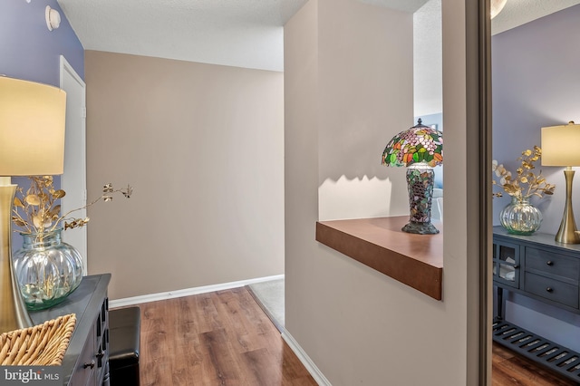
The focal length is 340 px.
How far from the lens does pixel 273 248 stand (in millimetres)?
3852

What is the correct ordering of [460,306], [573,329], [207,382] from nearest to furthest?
[573,329], [460,306], [207,382]

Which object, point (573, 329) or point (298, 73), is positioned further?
point (298, 73)

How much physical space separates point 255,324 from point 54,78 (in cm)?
227

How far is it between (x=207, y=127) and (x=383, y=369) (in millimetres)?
2764

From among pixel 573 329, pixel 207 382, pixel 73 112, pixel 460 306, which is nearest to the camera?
pixel 573 329

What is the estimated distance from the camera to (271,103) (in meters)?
3.74

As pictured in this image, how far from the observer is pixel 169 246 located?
3418 mm

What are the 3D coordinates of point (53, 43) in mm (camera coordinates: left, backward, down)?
(1471, -2127, -931)

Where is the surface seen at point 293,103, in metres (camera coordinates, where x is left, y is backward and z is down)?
(-0.02, -2.40, -0.63)

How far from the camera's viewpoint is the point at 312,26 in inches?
81.6

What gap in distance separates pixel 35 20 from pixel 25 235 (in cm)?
130

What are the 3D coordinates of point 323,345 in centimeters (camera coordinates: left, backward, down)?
(-20, -202, 90)

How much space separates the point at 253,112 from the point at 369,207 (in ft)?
6.52

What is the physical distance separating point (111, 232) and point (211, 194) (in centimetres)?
99

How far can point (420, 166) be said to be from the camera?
5.45ft

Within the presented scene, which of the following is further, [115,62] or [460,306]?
[115,62]

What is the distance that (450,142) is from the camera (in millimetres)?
1118

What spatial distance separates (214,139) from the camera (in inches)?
139

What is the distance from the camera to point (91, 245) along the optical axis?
315 centimetres

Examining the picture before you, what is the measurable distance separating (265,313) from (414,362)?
1898 mm

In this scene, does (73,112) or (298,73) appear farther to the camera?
(73,112)

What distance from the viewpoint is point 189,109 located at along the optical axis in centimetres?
342
